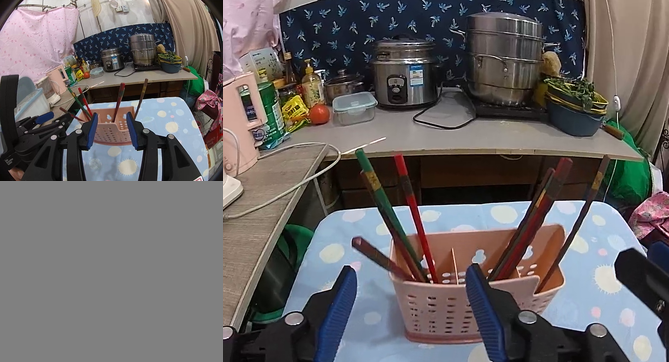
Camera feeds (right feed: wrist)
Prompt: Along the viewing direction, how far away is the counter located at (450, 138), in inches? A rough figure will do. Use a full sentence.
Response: The distance from the camera to the counter located at (450, 138) is 28 in.

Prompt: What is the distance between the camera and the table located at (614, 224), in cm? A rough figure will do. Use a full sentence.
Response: Looking through the camera, the table located at (614, 224) is about 48 cm away.

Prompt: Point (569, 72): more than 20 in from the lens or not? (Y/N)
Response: Y

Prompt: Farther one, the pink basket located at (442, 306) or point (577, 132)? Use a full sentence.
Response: Of the pink basket located at (442, 306) and point (577, 132), the more distant from the viewpoint is point (577, 132).

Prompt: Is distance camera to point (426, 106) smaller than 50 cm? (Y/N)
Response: N

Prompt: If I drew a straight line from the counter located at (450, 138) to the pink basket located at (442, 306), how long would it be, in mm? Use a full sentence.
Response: In the real scene, the counter located at (450, 138) and the pink basket located at (442, 306) are separated by 538 mm, point to point.

